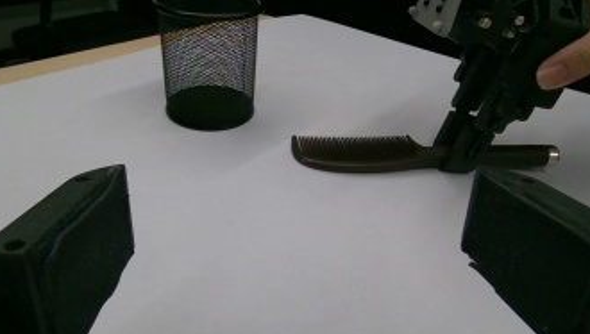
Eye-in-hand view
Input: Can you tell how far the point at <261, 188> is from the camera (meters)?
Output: 0.283 meters.
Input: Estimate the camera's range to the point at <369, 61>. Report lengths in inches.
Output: 21.0 inches.
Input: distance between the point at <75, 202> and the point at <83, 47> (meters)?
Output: 1.178 meters.
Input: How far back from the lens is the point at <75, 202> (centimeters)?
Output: 7.3 centimeters.
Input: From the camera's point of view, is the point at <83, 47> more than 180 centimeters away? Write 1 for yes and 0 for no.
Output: 0
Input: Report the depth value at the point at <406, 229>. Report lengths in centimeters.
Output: 26.4 centimeters.
